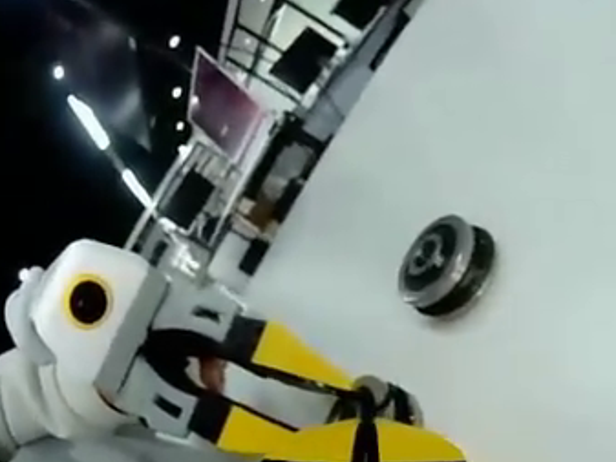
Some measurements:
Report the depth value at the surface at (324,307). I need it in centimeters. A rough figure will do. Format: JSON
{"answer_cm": 28}
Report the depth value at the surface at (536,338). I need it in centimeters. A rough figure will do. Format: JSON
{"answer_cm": 10}
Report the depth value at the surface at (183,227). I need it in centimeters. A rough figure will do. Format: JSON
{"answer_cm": 364}
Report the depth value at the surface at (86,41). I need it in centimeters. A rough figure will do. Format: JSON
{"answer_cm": 65}
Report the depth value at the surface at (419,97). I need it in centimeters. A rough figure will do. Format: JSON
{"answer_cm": 37}
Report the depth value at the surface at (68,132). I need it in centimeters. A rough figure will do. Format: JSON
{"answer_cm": 313}
